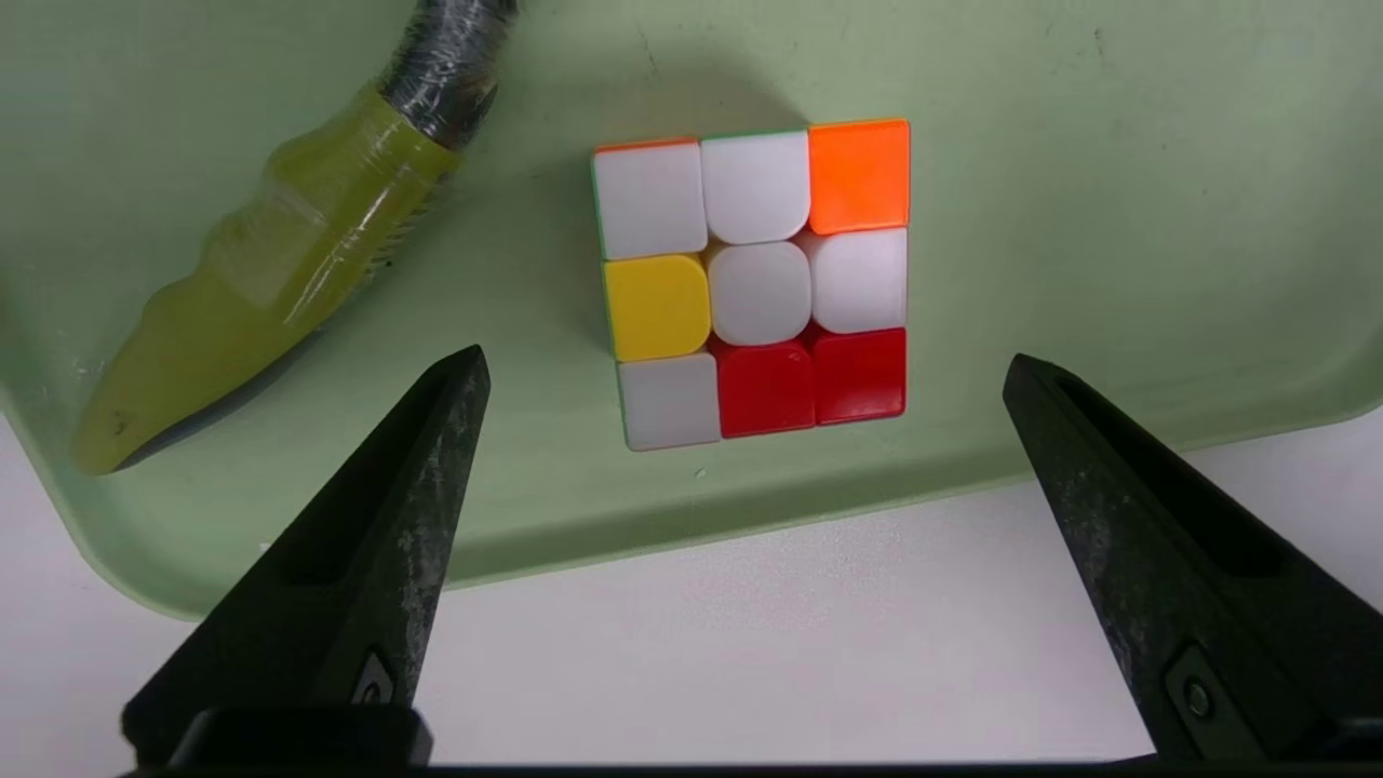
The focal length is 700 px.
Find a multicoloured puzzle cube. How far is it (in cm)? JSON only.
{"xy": [756, 282], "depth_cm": 12.3}
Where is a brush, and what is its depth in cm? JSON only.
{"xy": [271, 271], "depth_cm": 13.8}
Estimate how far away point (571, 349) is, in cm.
18.1
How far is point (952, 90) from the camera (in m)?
0.171
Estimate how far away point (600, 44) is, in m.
0.158
